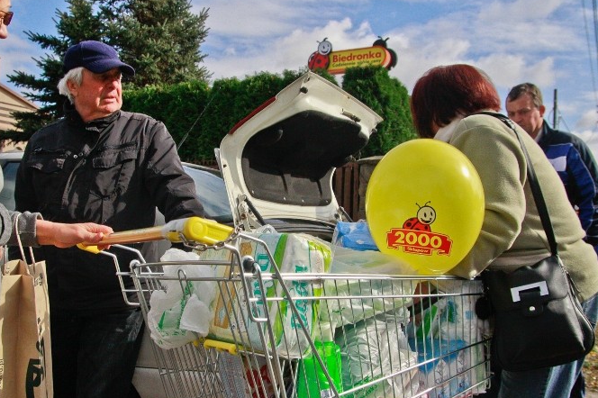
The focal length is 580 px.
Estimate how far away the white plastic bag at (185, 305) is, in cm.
179.3
